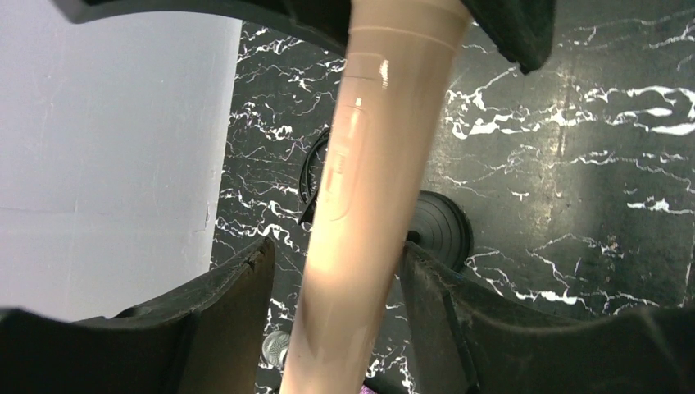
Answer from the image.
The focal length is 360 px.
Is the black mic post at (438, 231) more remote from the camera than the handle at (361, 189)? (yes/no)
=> yes
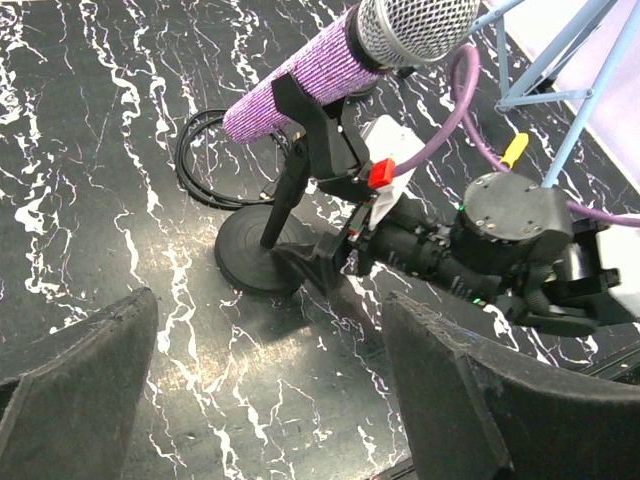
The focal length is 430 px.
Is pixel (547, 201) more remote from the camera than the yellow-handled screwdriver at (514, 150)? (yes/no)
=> no
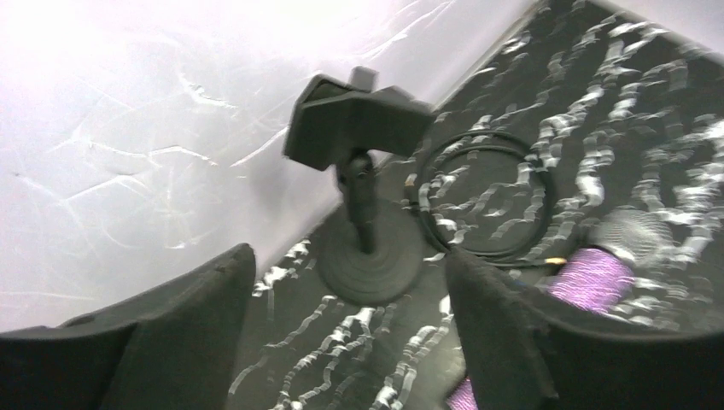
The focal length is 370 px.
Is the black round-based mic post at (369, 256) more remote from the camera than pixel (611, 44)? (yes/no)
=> no
